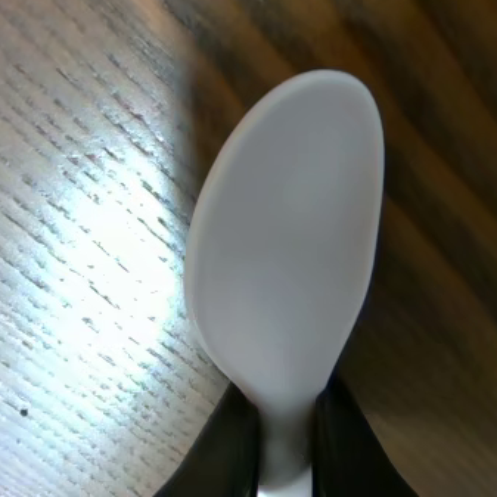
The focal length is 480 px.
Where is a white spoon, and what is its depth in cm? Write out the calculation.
Pixel: (286, 216)
Edge pixels: (186, 255), (362, 299)
Span in pixels = √((362 - 186)² + (299 - 255)²) = 181 px
Real span ≈ 3.1 cm
Distance = focal length · real span / span in pixels = 480 · 3.1 / 181 = 8.2 cm
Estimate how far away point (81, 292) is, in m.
0.09
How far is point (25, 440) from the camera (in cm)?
10.6
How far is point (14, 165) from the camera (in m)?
0.08
